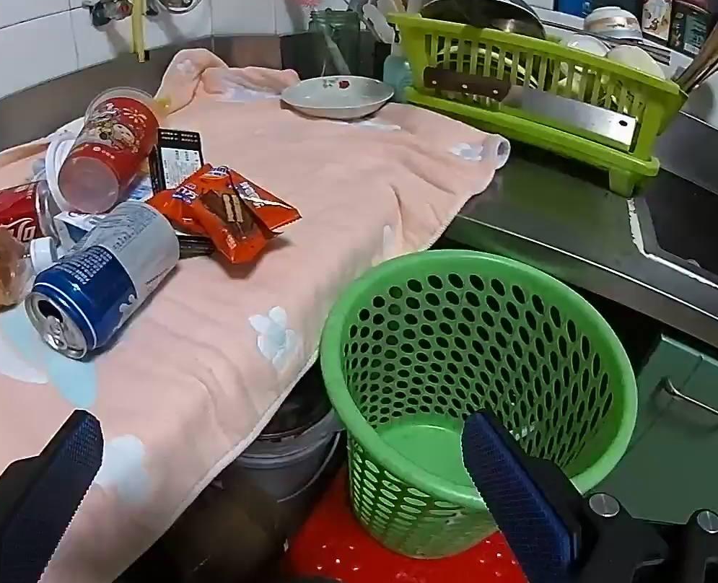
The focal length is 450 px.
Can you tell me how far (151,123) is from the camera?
0.360 meters

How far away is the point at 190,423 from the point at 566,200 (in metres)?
0.494

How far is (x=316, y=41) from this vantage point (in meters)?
0.752

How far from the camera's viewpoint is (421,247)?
0.448m

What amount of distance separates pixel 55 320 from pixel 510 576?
51.6 centimetres

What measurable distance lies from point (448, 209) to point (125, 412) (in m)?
0.355

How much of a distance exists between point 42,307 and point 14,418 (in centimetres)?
7.6

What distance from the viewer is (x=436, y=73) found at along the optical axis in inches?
21.90

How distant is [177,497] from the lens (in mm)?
226

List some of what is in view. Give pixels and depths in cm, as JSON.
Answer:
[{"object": "green perforated basket", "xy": [478, 376], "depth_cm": 50.9}]

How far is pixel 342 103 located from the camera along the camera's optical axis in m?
0.686

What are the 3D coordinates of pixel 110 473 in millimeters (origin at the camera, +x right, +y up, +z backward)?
(-128, -99, -195)

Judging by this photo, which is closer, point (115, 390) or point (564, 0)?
point (115, 390)

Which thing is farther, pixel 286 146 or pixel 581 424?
pixel 286 146

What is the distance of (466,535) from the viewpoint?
13.43 inches

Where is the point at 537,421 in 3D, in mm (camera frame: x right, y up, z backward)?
(202, -140, -449)

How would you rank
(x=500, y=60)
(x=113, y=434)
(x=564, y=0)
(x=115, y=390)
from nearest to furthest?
(x=113, y=434) < (x=115, y=390) < (x=500, y=60) < (x=564, y=0)

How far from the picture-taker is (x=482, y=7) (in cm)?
51.9
